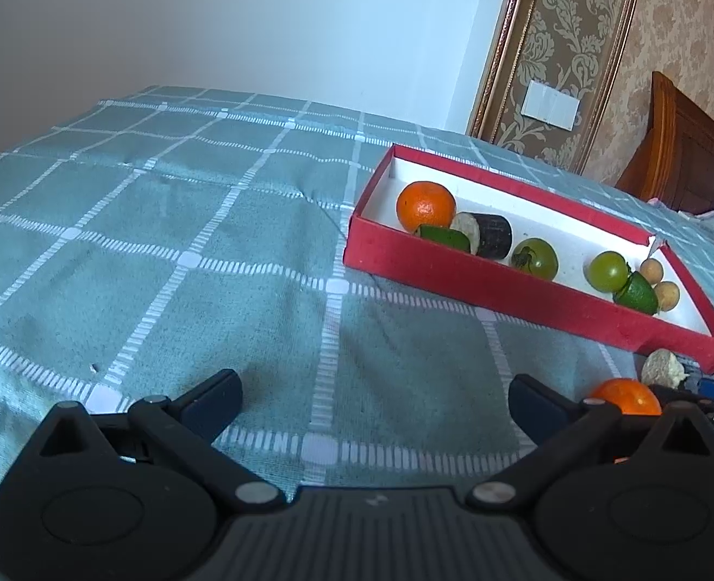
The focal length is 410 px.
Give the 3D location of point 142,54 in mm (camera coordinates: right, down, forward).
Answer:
(-447, -474, 640)

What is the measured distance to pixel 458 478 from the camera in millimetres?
140

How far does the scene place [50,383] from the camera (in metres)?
0.128

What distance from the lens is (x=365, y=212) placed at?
0.907ft

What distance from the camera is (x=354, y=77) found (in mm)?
778

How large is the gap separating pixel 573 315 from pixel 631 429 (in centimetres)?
15.6

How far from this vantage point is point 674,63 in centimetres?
84.4

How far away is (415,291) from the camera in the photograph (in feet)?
0.776

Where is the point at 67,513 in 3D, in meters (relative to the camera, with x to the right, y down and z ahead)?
(-0.047, 0.036, 0.045)

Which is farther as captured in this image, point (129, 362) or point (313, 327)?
point (313, 327)

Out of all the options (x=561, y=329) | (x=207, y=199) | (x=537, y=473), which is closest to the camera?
(x=537, y=473)

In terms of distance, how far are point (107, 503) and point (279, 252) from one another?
7.75 inches

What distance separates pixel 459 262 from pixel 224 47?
0.737 m

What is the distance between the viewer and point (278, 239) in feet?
0.819

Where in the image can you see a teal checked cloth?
[197, 260]

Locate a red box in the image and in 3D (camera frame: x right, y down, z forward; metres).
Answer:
(496,293), at (0.081, 0.002, 0.227)

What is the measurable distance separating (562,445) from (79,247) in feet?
0.822

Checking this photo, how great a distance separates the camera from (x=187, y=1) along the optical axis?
60.0 cm

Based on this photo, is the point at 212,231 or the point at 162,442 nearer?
the point at 162,442
